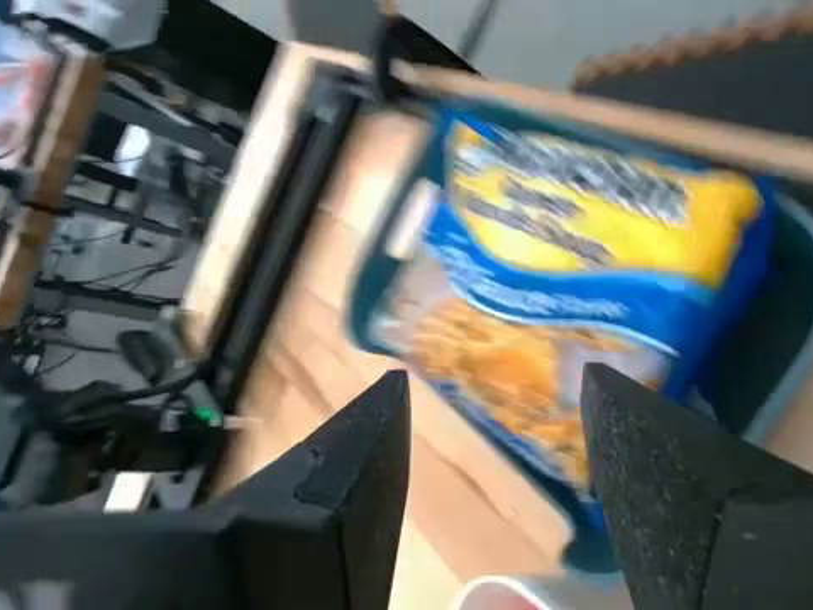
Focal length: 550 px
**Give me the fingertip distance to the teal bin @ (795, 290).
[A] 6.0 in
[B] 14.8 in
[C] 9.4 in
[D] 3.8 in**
[A] 6.0 in

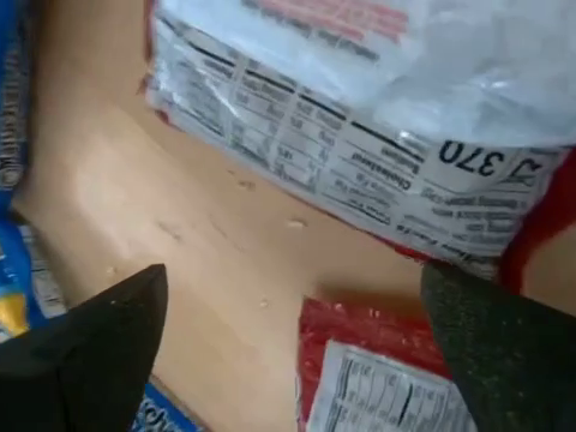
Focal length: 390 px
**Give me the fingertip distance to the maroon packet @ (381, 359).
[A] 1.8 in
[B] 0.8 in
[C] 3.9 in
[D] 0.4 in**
[A] 1.8 in

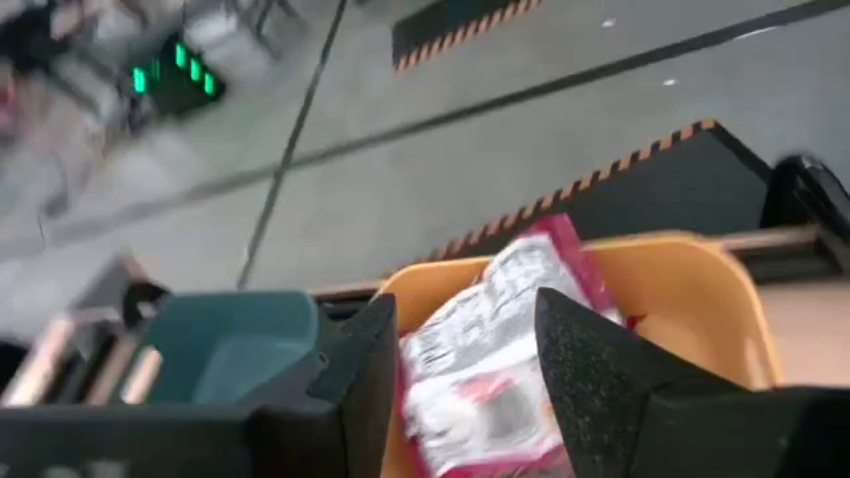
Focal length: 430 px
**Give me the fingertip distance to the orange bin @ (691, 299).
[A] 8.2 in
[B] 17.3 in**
[A] 8.2 in

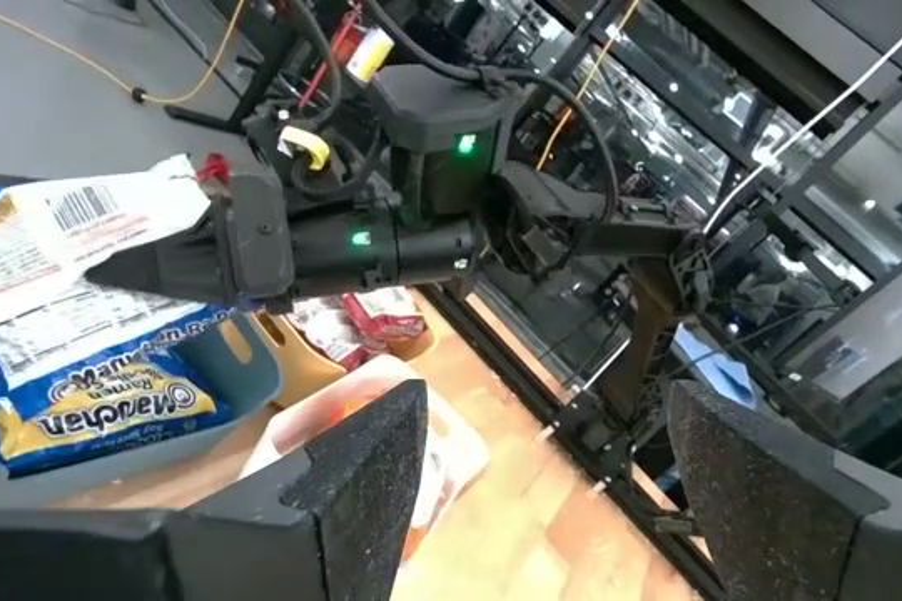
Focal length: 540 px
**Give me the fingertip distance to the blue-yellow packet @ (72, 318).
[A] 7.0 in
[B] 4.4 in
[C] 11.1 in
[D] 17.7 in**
[C] 11.1 in

